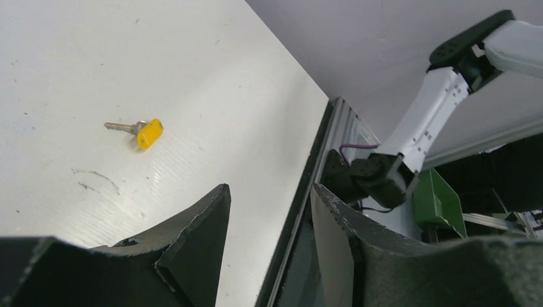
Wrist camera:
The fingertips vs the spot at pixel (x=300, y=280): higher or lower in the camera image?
Higher.

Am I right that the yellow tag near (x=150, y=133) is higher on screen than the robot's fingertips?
Yes.

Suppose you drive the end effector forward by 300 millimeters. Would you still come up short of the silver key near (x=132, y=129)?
No.

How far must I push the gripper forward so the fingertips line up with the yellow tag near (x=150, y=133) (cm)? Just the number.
14.2

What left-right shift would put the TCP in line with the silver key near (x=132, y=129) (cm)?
16.3 to the left

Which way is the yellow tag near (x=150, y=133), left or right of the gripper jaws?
left

